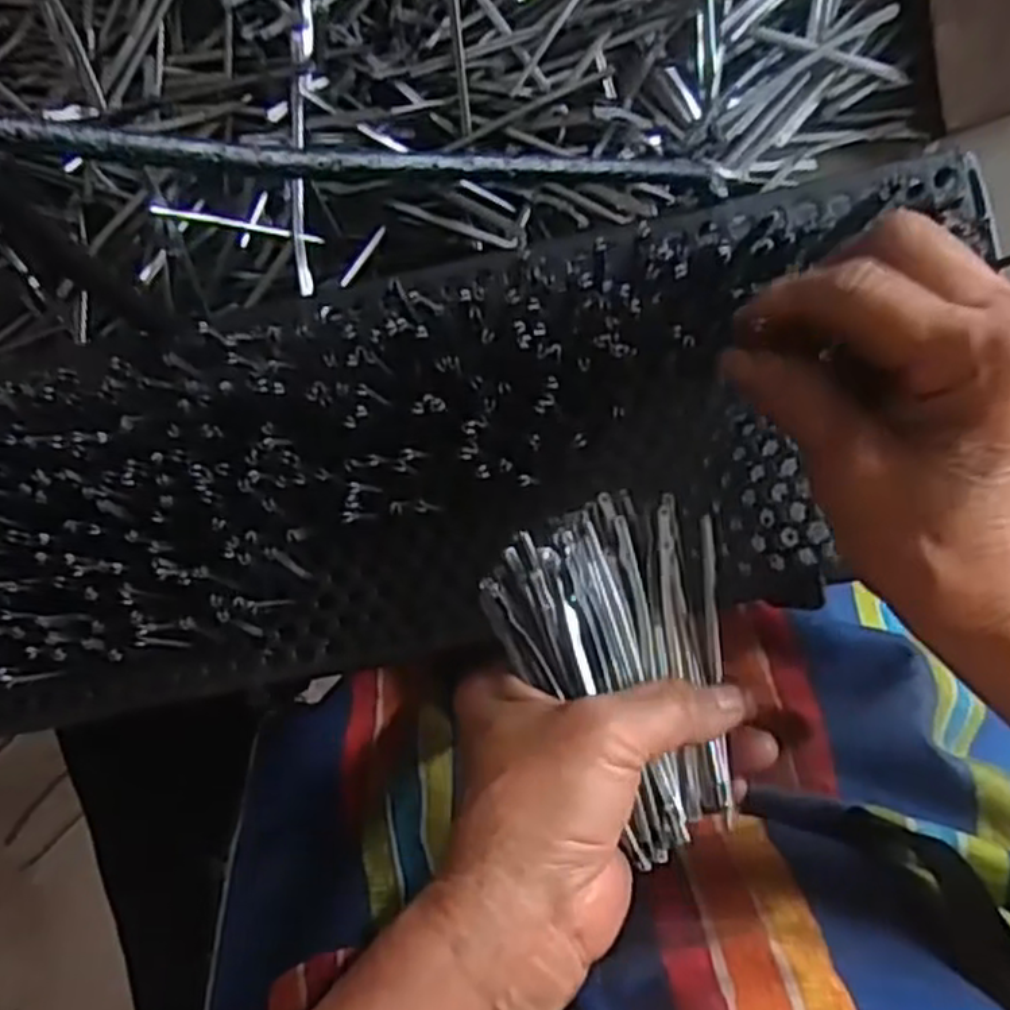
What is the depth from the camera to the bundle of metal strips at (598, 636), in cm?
32.1
